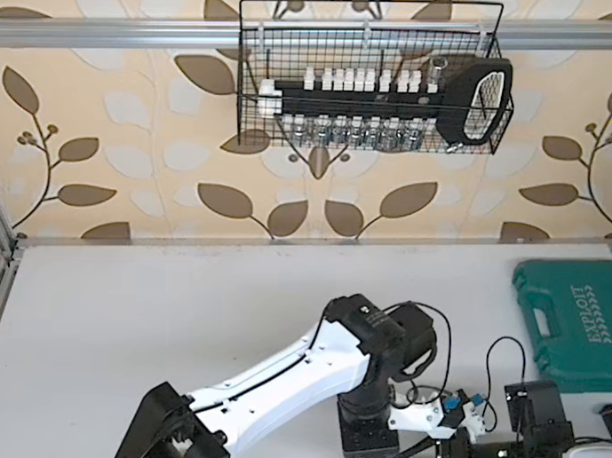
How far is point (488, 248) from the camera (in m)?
1.23
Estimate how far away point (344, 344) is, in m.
0.62
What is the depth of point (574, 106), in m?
1.04
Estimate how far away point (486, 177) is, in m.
1.15
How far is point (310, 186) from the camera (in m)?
1.17
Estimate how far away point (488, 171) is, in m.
1.14
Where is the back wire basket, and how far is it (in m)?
(279, 39), 0.926 m
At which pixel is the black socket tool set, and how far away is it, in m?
(451, 101), 0.848 m
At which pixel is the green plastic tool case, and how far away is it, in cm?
(592, 327), 103.6 cm
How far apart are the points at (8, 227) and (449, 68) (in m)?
0.86
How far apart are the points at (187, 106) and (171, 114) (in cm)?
3.4
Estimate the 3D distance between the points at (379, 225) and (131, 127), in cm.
48.4
